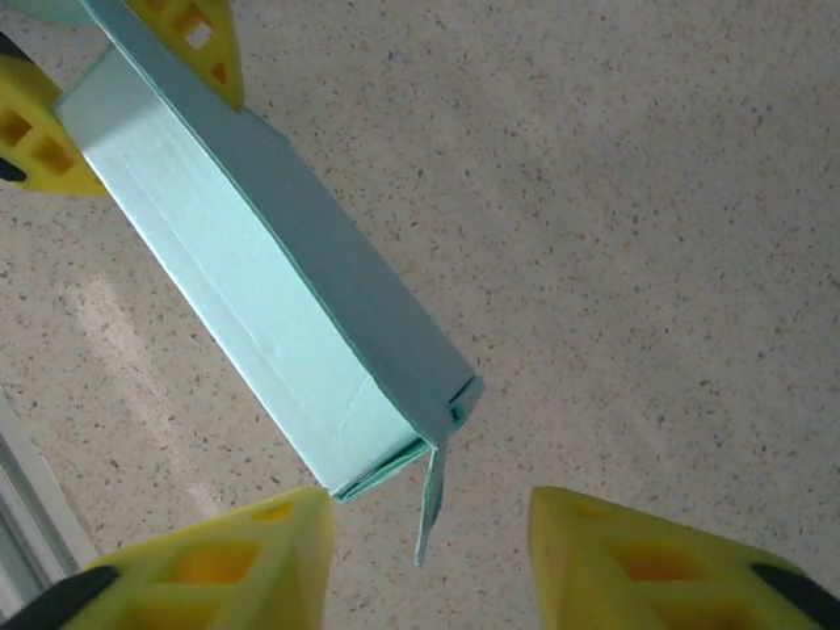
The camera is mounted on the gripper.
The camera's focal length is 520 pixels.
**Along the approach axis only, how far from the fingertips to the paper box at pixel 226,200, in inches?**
3.1 inches.

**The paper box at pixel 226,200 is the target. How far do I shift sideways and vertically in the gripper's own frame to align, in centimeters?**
Go 5.8 centimeters left and 3.8 centimeters up.

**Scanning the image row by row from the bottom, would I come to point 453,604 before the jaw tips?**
Yes.

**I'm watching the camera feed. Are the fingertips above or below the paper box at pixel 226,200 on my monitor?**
In the 2D image, the fingertips are below the paper box at pixel 226,200.

